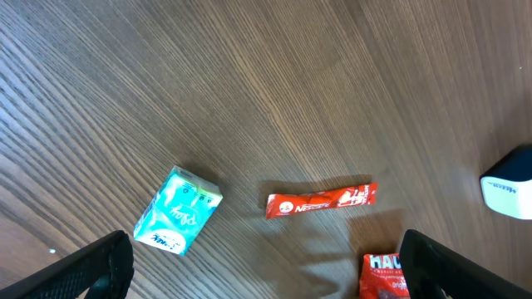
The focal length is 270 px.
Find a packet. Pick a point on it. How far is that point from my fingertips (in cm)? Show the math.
Where the fingertips would meet: at (264, 245), depth ~ 9.5 cm
Packet: at (187, 198), depth ~ 24.4 cm
Ahead = object depth - fingertip depth = 24.4 - 9.5 = 14.9 cm
Right of the fingertips ~ -7.1 cm
Down from the fingertips ~ 1.0 cm
Straight-line distance = sqrt(ahead**2 + right**2 + down**2) = sqrt(14.9**2 + (-7.1)**2 + 1.0**2) = 16.5 cm
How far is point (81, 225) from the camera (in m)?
0.246
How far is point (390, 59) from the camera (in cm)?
30.5
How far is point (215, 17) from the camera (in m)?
0.231
